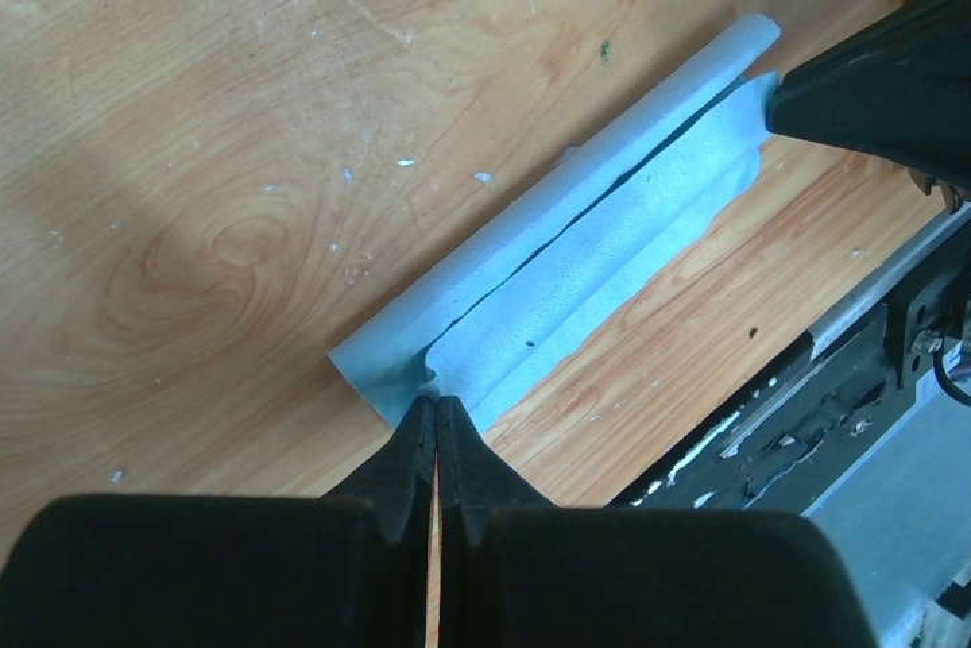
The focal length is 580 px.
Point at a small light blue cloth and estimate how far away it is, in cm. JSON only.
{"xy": [503, 309], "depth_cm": 15.0}
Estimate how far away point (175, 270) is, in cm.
11.8
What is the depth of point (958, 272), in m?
0.279
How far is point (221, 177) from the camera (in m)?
0.115
